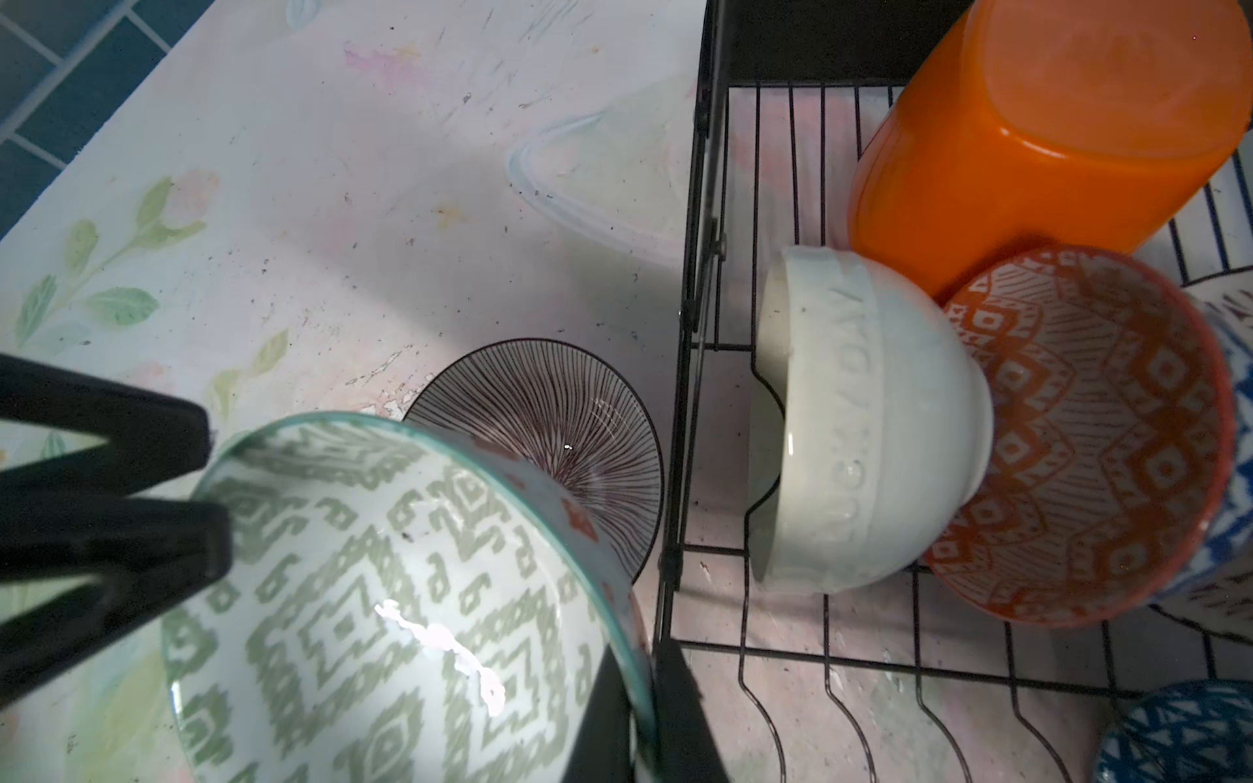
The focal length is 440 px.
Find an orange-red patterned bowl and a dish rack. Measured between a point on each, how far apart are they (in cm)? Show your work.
Orange-red patterned bowl: pixel (1081, 526), depth ≈ 16.3 cm
Dish rack: pixel (811, 53), depth ≈ 22.8 cm
Gap in the image plane ≈ 22.5 cm
Depth gap = 22.8 − 16.3 = 6.5 cm
Straight-line distance = √(gap in the image plane² + depth gap²) = √(22.5² + 6.5²) = 23.4 cm
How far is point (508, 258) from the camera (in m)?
0.269
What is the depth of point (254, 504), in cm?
10.6
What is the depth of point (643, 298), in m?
0.254
